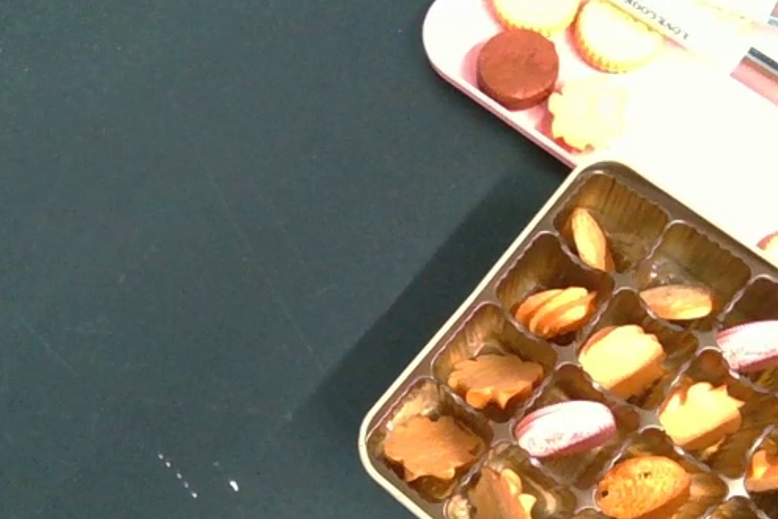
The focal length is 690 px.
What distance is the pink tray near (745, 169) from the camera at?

14.0 in

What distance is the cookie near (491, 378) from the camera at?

12.1 in

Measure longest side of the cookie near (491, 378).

1.5 in

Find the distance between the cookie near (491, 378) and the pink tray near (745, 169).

7.2 in

